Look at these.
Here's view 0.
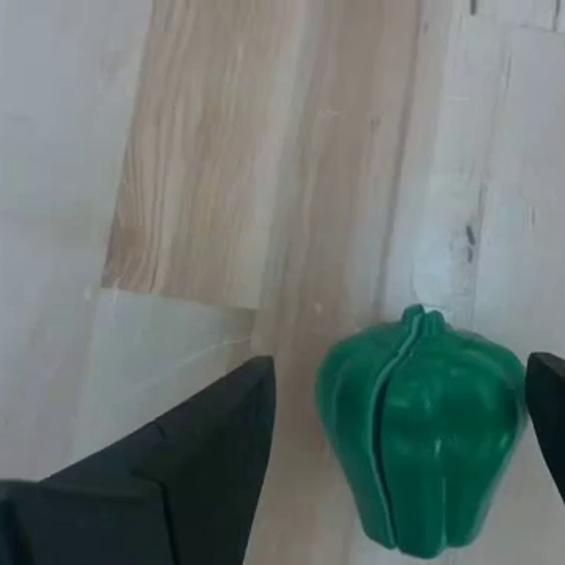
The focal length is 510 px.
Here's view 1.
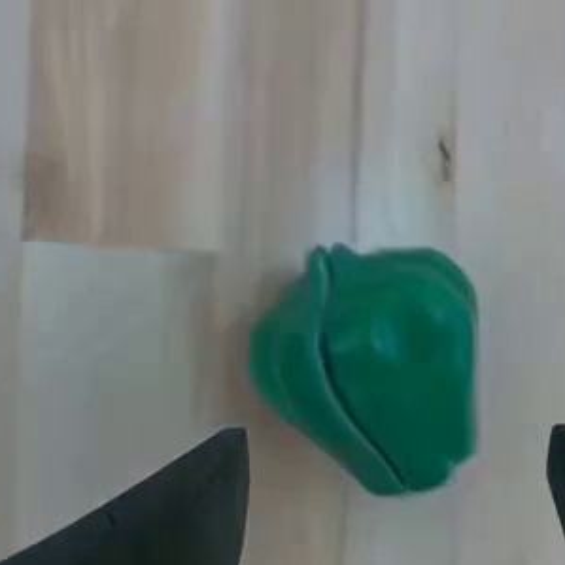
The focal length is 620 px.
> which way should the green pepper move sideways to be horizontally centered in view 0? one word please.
left
